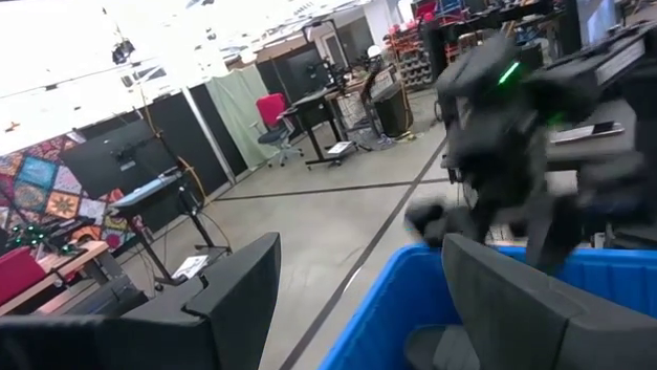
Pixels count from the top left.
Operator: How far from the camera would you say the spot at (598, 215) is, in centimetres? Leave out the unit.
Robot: 24.8
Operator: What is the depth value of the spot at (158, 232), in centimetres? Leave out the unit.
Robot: 444.4
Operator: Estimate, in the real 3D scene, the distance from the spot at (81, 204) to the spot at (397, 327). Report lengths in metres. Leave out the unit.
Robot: 4.684
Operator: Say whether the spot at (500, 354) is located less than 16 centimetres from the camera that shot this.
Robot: yes
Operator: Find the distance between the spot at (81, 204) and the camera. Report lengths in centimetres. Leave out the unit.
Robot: 408.4
